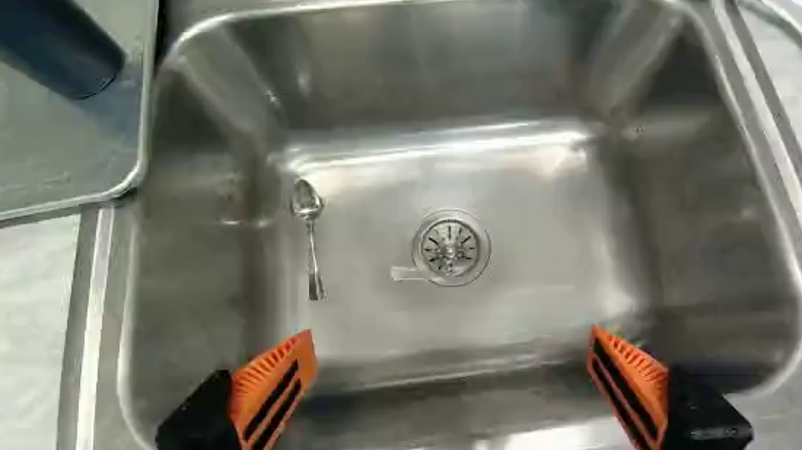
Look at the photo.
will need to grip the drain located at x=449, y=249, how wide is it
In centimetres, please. 11 cm
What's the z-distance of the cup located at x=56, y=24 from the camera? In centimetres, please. 26 cm
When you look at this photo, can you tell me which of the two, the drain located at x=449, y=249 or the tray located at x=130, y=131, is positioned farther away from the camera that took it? The drain
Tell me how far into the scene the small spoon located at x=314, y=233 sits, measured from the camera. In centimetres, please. 50 cm
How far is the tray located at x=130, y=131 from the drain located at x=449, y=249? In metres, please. 0.36 m
